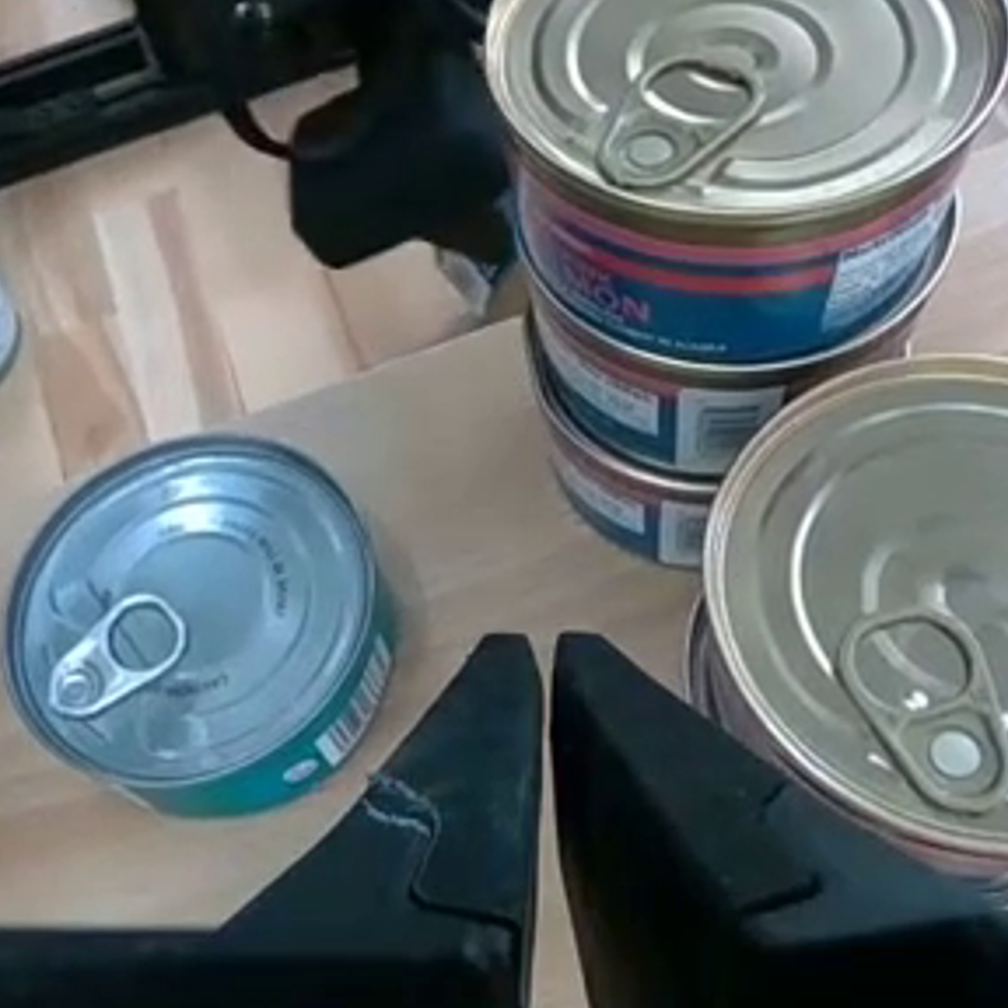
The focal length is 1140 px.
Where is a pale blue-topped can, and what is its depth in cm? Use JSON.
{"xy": [197, 635], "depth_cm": 25.1}
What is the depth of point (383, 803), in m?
0.071
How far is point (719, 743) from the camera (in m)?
0.081
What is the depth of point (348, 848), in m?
0.066
